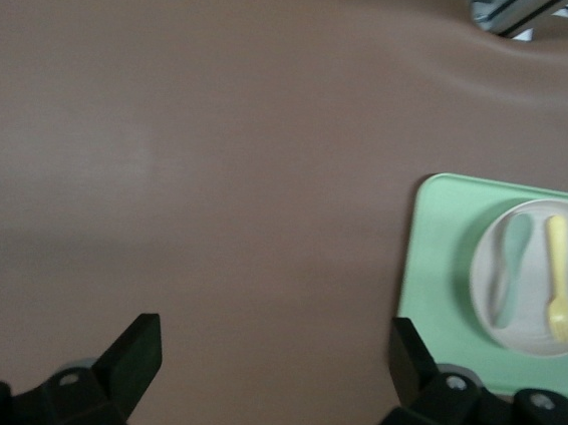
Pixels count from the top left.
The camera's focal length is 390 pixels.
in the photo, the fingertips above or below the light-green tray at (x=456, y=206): below
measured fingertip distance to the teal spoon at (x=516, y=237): 422 mm
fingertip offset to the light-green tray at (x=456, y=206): 207 mm right, then 14 mm up, then 328 mm forward
